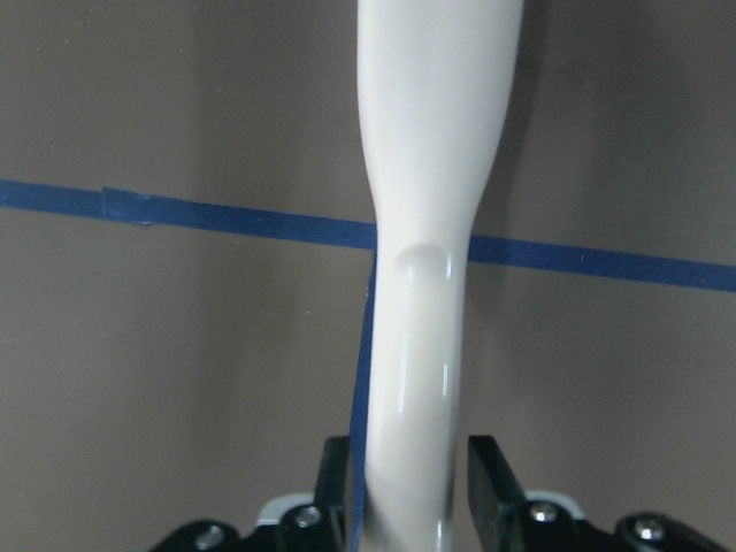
Which one is farther, camera-wise: point (413, 436) or point (127, 299)? Answer in a sentence.
Answer:
In terms of distance to the camera, between point (413, 436) and point (127, 299) the larger belongs to point (127, 299).
Which one is farther, camera-wise: point (170, 168) or point (565, 461)? Answer in a sentence.
Answer:
In terms of distance to the camera, between point (170, 168) and point (565, 461) the larger belongs to point (565, 461).
What's the camera's distance to point (633, 280)? Answer in a sentence.
Answer:
The camera sees point (633, 280) at a depth of 19.5 cm.
i need the depth for point (251, 154)
Answer in a sentence.
Answer:
The camera sees point (251, 154) at a depth of 18.1 cm.
what depth is point (707, 70) at
Answer in a sentence.
Answer:
The depth of point (707, 70) is 17.3 cm.
